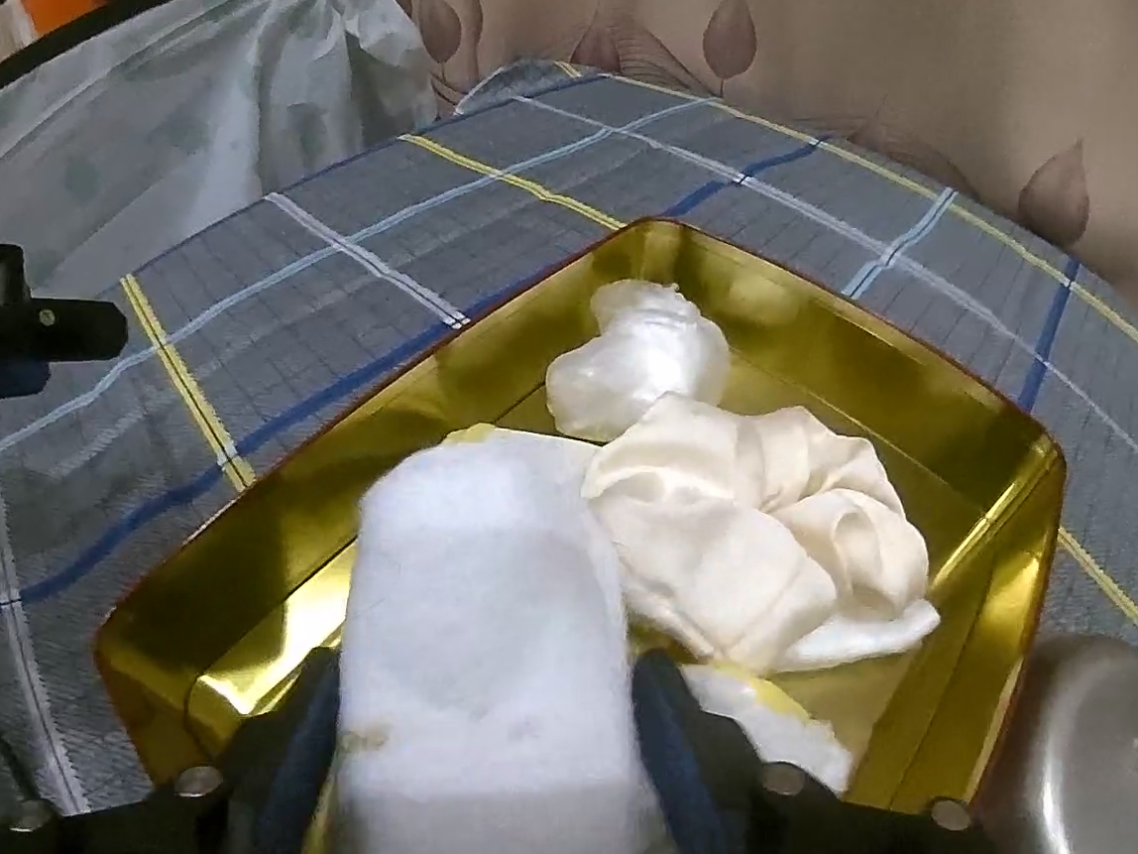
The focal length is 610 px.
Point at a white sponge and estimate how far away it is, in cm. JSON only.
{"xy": [489, 782], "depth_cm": 9.3}
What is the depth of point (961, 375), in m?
0.150
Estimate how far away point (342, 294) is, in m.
0.271
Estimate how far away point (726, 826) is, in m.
0.067
